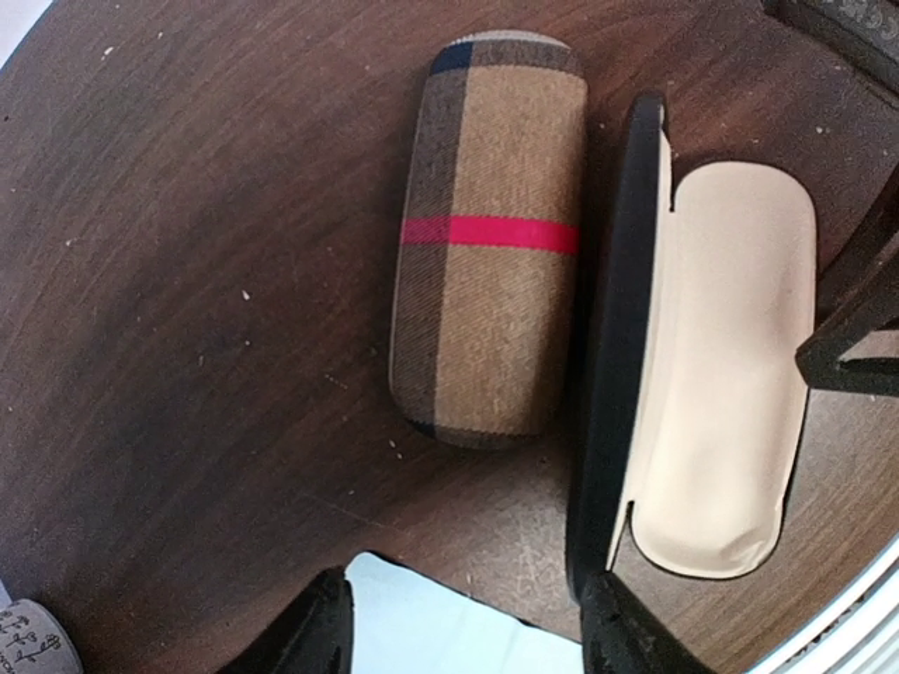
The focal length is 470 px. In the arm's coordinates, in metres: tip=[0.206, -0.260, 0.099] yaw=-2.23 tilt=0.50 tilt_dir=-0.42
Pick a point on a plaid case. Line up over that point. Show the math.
Plaid case: pixel (488, 246)
Where the gripper would land: (495, 496)
Gap right in the image ≈ 0.001 m
Gap up in the image ≈ 0.089 m
Image right, in the arm's axes = (cos(yaw), sin(yaw)) = (cos(-2.23), sin(-2.23)) = (-0.612, -0.790)
Image up, in the arm's axes = (-sin(yaw), cos(yaw)) = (0.790, -0.612)
Move = gap right · image right + gap up · image up = 0.001 · (-0.612, -0.790) + 0.089 · (0.790, -0.612) = (0.070, -0.055) m
New position = tip + move = (0.206, -0.260) + (0.070, -0.055) = (0.276, -0.315) m
Length of the move = √(0.070² + (-0.055)²) = 0.089 m
Lined up to begin with (within 0.02 m)? 0.089 ≥ 0.02, so no
